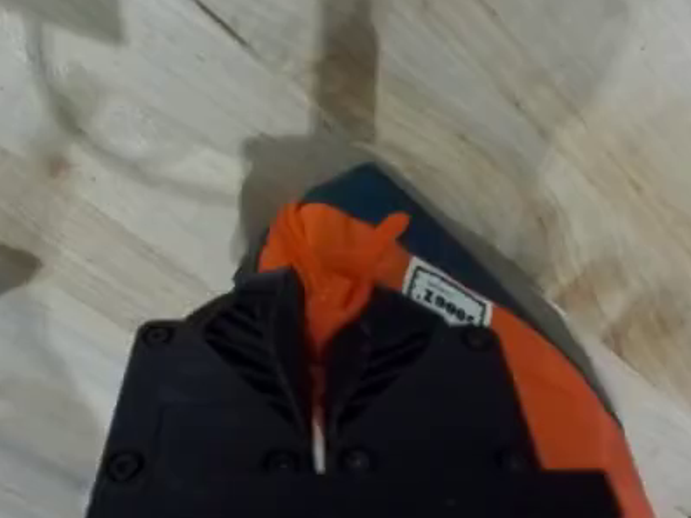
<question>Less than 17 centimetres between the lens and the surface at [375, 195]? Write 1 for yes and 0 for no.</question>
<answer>0</answer>
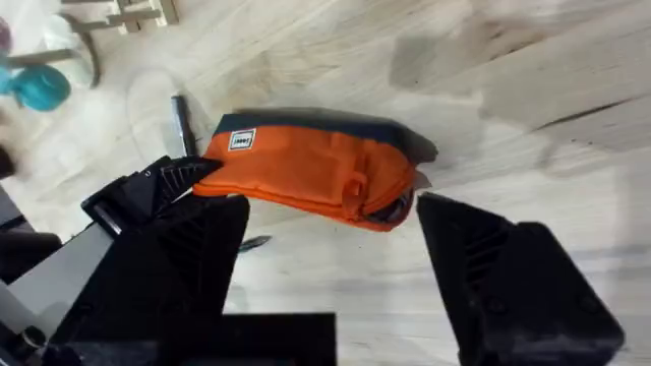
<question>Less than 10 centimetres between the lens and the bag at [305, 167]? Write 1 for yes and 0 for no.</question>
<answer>0</answer>
